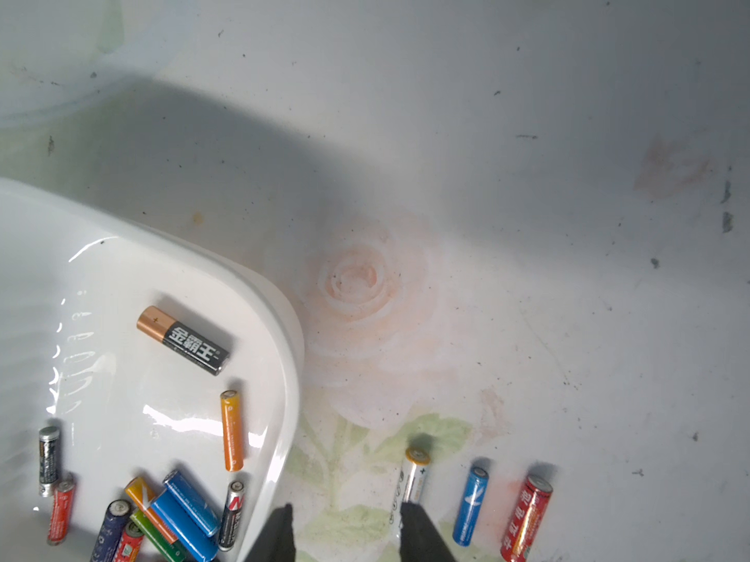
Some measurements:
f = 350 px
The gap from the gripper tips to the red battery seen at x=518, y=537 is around sixteen centimetres.
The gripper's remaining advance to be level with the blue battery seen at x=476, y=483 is seven centimetres.
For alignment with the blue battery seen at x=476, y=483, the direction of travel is right.
